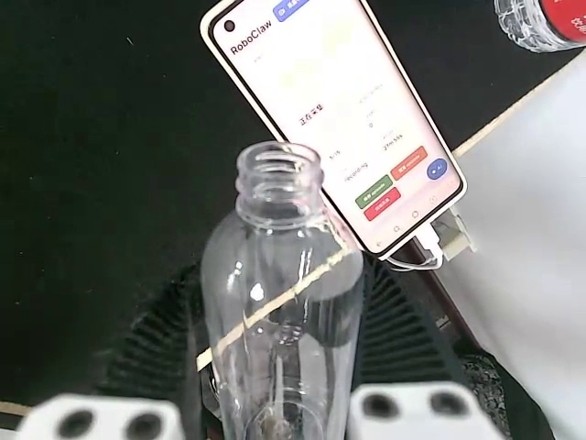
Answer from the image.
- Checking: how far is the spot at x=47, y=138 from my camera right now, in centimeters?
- ~19.6 cm.
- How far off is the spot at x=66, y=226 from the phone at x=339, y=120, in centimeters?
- ~14.9 cm.
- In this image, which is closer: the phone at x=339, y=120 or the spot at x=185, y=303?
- The spot at x=185, y=303.
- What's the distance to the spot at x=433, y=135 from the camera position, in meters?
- ~0.233 m.
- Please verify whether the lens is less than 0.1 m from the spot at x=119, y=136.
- No.
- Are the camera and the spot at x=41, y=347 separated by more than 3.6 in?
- Yes.
